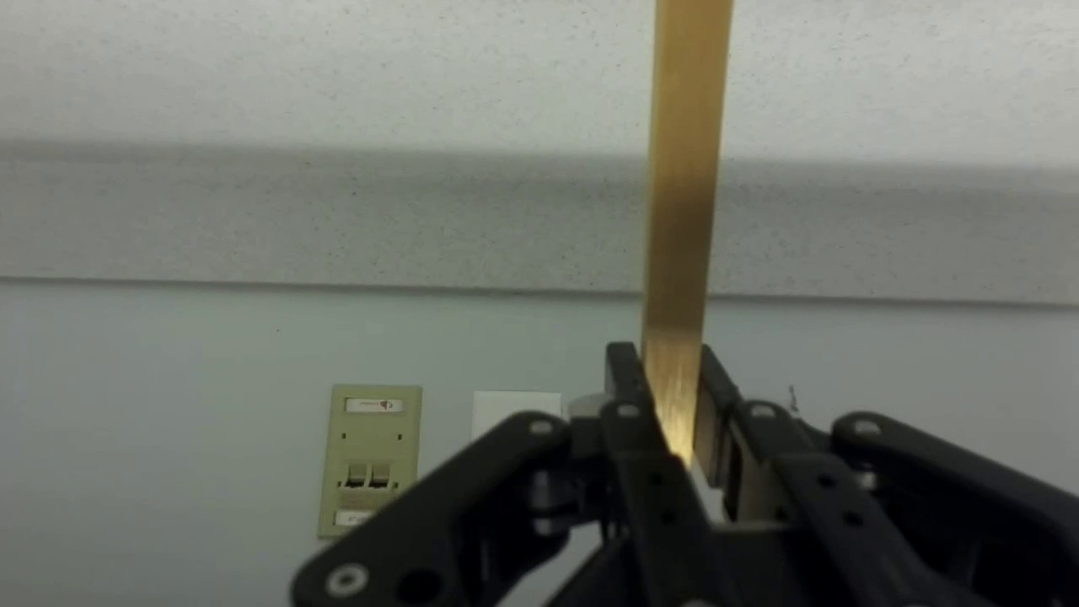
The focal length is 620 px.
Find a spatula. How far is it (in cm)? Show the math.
Pixel: (687, 169)
Edges: (648, 232), (711, 235)
Size in pixels = sqrt((711 - 648)**2 + (235 - 232)**2) = 63 px
True size ~ 1.3 cm
Depth = focal length * true size / size in pixels = 620 * 1.3 / 63 = 12.8 cm
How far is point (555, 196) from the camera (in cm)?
51.5
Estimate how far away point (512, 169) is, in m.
0.499
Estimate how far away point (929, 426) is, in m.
0.507
